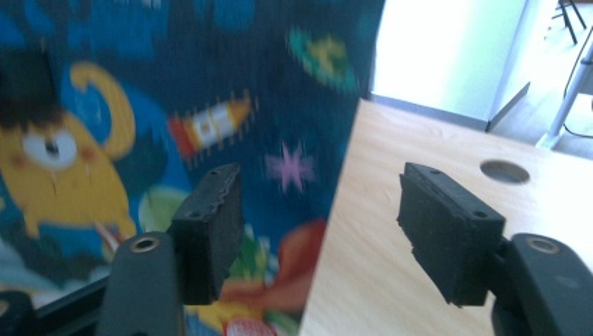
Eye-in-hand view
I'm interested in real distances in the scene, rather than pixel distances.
Q1. How much distance lies between the spot at pixel <466, 115> and the spot at pixel <381, 220>, point to point? Tell me briefly.
A1. Roughly 66.4 in.

Q2. i need the depth for the spot at pixel <466, 115>
Answer in a sentence.
A2. It's roughly 66.9 in from the lens.

Q3. Could you estimate how far the spot at pixel <518, 266> is from the camera? Tell me briefly.
A3. Somewhere near 2.3 in.

Q4. distance from camera to the spot at pixel <69, 35>? Answer in a sentence.
A4. It's 5.3 in away.

Q5. Estimate depth: the spot at pixel <211, 244>. Tell me briefly.
A5. Roughly 2.7 in from the viewpoint.

